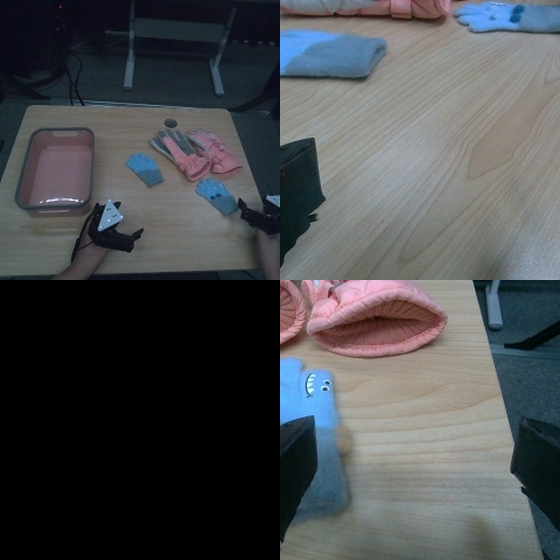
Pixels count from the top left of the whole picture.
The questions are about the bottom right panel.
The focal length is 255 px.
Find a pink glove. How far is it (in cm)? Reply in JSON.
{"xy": [376, 320], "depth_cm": 18.6}
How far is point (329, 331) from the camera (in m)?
0.187
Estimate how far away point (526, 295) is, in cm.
164.9
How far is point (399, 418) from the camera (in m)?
0.156
